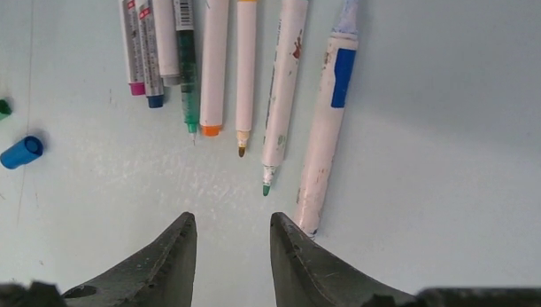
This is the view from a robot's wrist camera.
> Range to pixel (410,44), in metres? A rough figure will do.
0.19 metres
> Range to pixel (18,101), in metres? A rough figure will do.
0.26 metres
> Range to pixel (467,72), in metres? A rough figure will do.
0.19 metres
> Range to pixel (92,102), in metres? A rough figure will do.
0.24 metres
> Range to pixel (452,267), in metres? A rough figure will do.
0.21 metres
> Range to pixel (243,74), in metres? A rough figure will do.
0.21 metres
